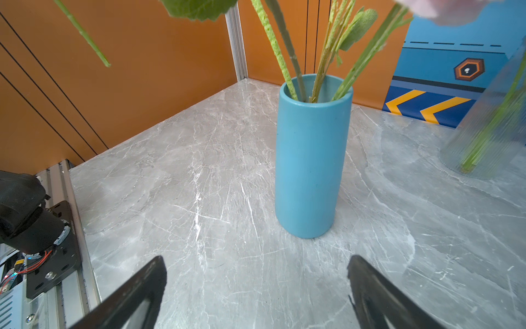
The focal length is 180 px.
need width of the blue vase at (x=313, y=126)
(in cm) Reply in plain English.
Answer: For the blue vase at (x=313, y=126), the width is 7.7 cm.
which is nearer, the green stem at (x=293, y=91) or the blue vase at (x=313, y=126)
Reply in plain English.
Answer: In the depth comparison of the green stem at (x=293, y=91) and the blue vase at (x=313, y=126), the closer one is the blue vase.
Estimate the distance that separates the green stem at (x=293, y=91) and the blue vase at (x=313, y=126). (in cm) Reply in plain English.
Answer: Taking depth into account, the green stem at (x=293, y=91) and the blue vase at (x=313, y=126) are 5.1 cm apart.
